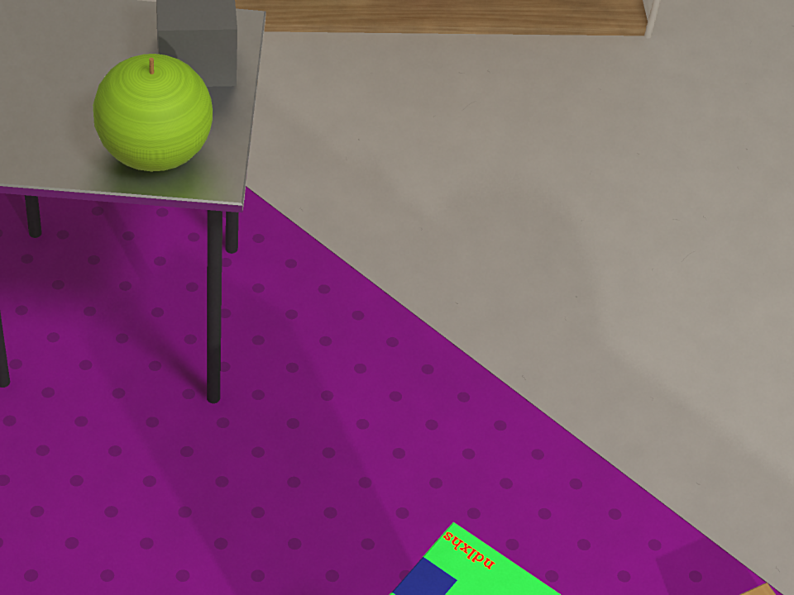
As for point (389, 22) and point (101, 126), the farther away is point (389, 22).
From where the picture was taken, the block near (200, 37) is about 102.5 centimeters away.
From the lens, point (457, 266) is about 215.2 centimeters away.
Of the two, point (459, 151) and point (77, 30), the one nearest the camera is point (77, 30).
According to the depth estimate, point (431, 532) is 111.9 centimeters from the camera.
